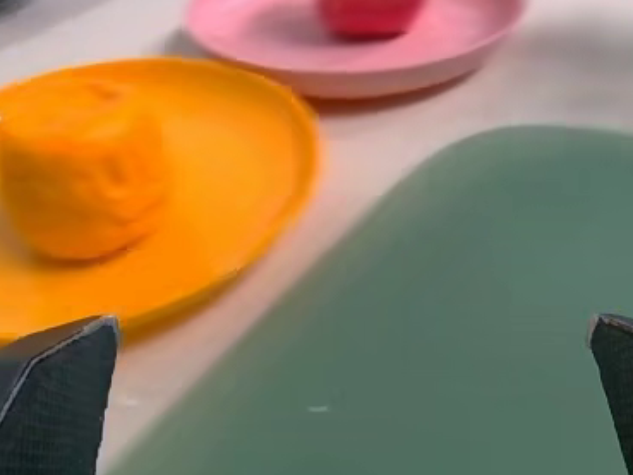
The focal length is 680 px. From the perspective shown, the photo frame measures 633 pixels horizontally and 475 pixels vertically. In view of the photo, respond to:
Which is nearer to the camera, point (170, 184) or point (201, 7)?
point (170, 184)

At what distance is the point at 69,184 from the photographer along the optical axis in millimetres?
236

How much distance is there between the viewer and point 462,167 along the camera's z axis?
0.964ft

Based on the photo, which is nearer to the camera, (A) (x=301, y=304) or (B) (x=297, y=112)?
(A) (x=301, y=304)

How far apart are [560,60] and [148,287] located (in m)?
0.255

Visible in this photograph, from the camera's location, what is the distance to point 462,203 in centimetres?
27.2

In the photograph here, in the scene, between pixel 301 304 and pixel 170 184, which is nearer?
pixel 301 304

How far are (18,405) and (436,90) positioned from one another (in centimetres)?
31.6

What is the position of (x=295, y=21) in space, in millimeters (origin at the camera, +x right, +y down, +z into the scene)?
(-13, -133, 426)

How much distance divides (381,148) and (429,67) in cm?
5.3

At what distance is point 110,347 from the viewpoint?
0.312 ft

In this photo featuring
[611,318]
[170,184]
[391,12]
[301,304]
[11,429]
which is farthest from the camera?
[391,12]

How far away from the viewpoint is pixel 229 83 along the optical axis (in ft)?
1.127

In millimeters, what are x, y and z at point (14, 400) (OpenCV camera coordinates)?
(-31, 17, 67)

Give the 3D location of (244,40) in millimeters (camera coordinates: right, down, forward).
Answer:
(-43, -117, 408)

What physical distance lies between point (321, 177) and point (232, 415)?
5.16 inches

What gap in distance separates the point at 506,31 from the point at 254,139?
0.488 ft

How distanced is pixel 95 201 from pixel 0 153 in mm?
37

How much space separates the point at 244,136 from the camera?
319 mm

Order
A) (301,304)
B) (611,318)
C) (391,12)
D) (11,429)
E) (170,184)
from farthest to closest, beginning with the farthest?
(391,12), (170,184), (301,304), (611,318), (11,429)

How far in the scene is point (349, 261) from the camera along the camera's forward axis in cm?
24.9

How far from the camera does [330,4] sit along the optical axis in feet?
1.260

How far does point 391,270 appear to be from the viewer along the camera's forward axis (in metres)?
0.244
